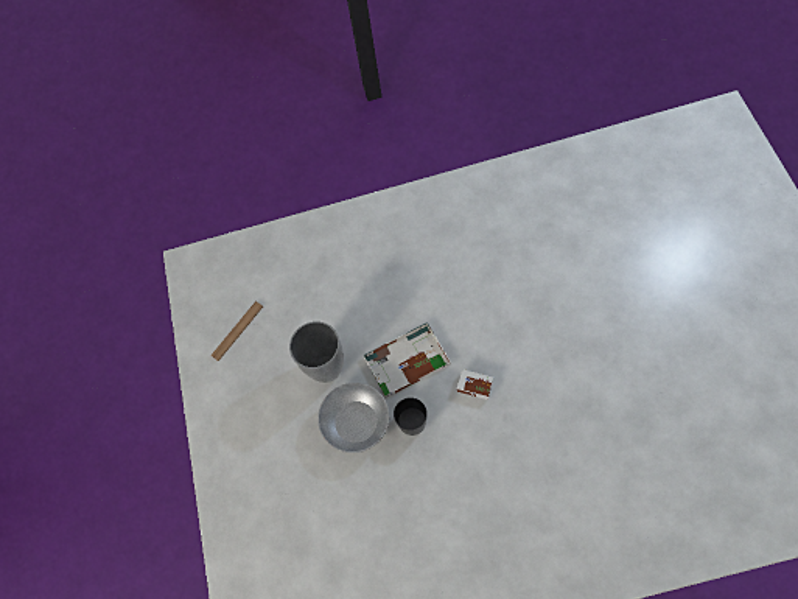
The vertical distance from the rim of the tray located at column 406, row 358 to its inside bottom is 0.01 m.
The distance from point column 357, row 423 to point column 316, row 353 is 0.15 m.
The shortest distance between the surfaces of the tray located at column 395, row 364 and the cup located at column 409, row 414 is 0.03 m.
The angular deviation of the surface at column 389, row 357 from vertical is 89 deg.
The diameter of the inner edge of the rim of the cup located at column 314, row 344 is 0.08 m.
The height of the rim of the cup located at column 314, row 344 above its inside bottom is 0.12 m.
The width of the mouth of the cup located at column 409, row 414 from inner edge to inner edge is 0.05 m.
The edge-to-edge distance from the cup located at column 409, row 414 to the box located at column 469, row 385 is 0.07 m.
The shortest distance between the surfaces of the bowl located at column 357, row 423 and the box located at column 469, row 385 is 0.12 m.
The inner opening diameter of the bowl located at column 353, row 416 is 0.12 m.
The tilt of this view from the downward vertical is 26 deg.
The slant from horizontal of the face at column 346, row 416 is 1 deg.
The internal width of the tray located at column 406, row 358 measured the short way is 0.08 m.
